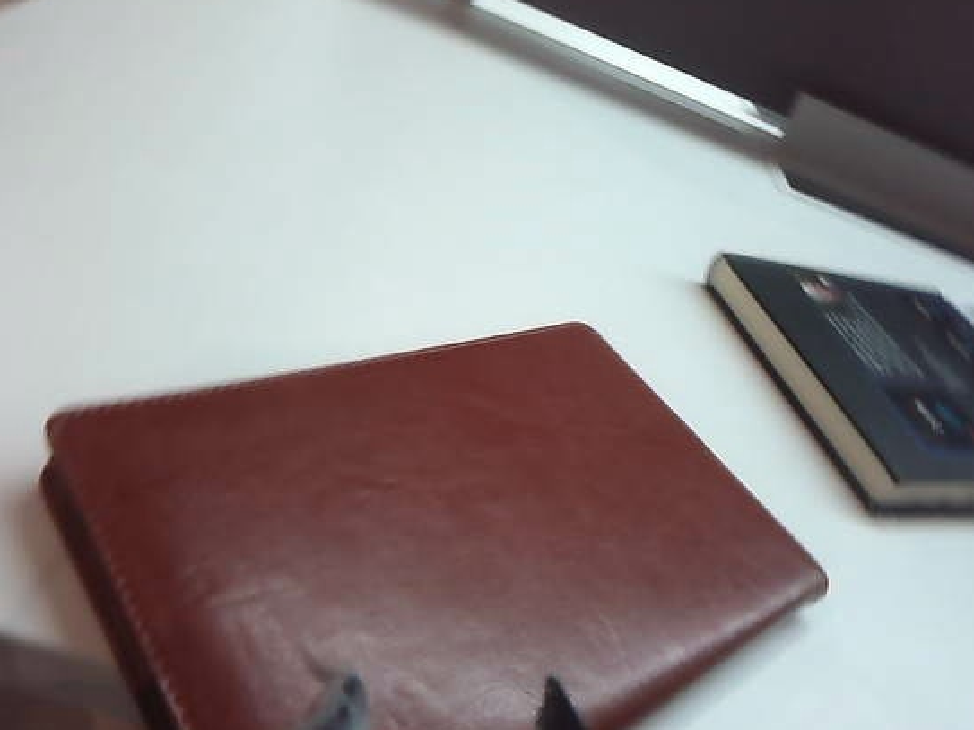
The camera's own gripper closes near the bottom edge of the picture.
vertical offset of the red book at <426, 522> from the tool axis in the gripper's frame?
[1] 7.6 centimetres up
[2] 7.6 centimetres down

[2] 7.6 centimetres down

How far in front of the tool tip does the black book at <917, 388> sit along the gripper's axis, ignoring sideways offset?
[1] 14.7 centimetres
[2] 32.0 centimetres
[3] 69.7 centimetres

[2] 32.0 centimetres

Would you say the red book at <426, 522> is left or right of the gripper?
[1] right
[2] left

[2] left

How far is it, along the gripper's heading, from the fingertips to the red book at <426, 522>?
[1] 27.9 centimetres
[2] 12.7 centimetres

[2] 12.7 centimetres

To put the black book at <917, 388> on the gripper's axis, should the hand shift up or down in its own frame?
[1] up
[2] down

[2] down

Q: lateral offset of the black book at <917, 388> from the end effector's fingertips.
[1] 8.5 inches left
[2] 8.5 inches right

[2] 8.5 inches right

